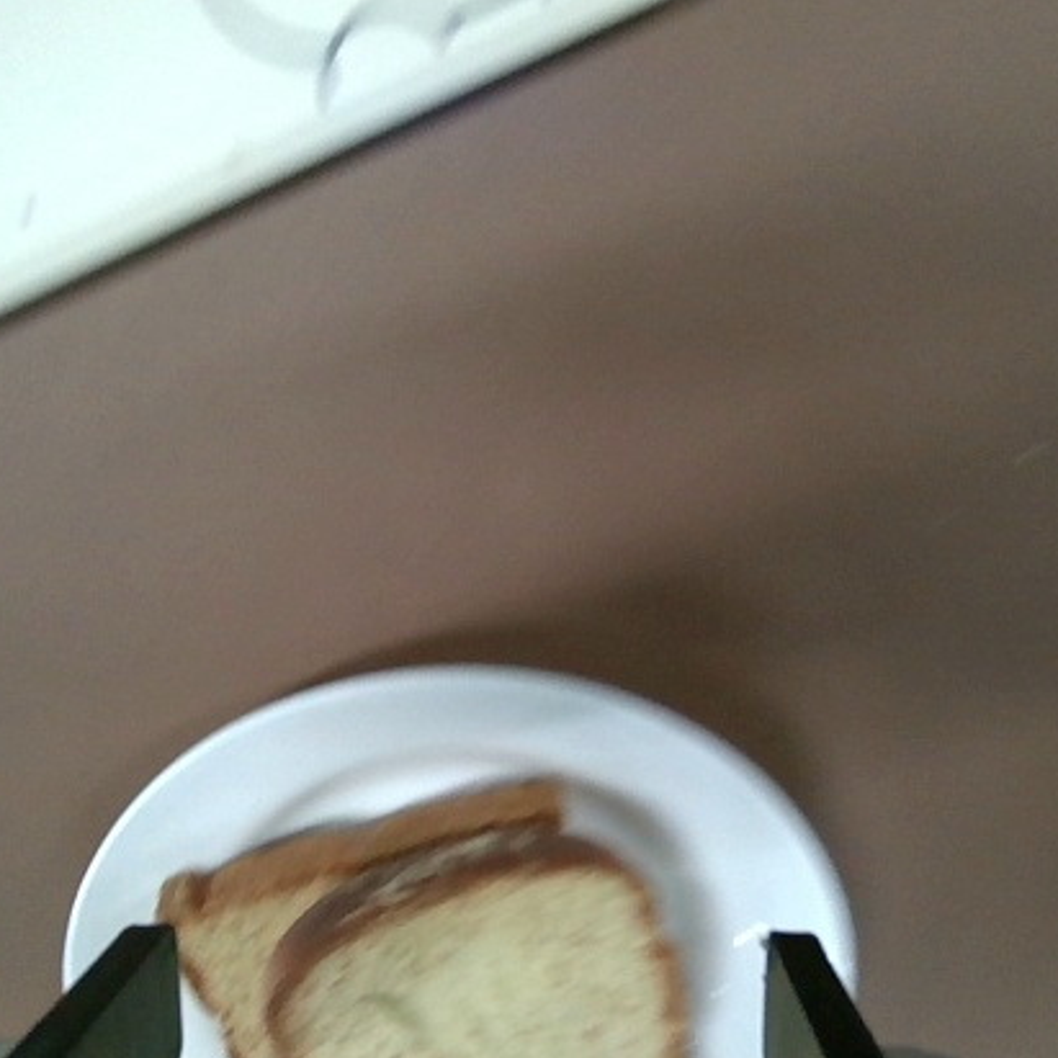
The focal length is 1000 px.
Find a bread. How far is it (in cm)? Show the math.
Pixel: (474, 1012)
Endpoints: (272, 1040), (682, 1009)
Apparent size = √((682 − 272)² + (1040 − 1009)²) = 411 px
Physical size ≈ 11.0 cm
Depth = focal length × physical size ÷ apparent size = 1000 × 11.0 ÷ 411 = 26.8 cm
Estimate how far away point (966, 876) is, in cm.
31.5
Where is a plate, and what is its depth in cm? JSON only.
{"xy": [662, 794], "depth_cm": 27.1}
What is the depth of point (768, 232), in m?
0.245
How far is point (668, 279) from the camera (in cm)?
24.8
